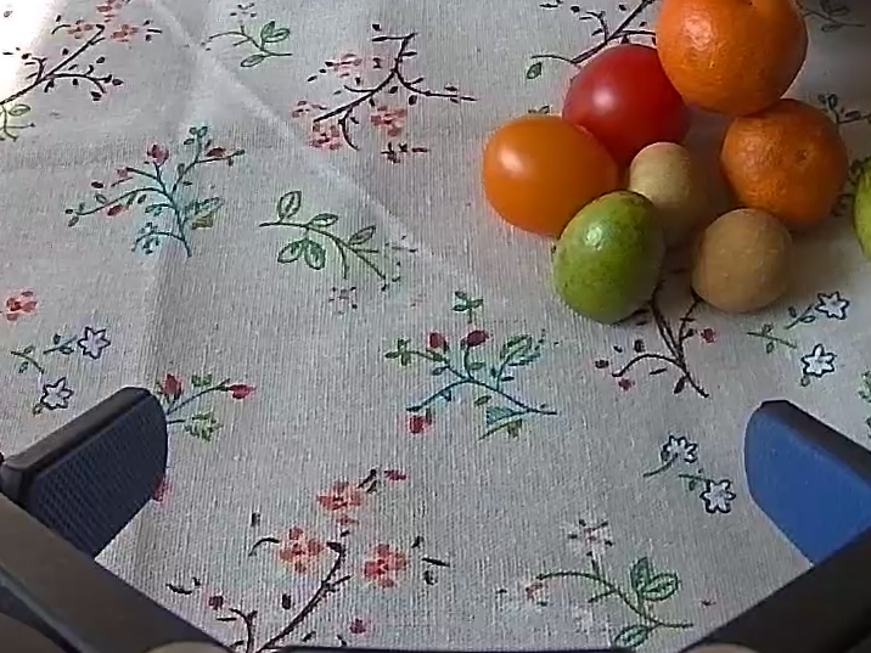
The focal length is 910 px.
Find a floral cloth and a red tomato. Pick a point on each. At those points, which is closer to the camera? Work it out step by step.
Floral cloth: pixel (156, 101), depth ≈ 28.9 cm
Red tomato: pixel (622, 95), depth ≈ 24.5 cm
Compare the depths: 24.5 < 28.9
Closer: red tomato
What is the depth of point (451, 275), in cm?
24.2
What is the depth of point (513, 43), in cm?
29.5
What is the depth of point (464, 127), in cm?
27.4
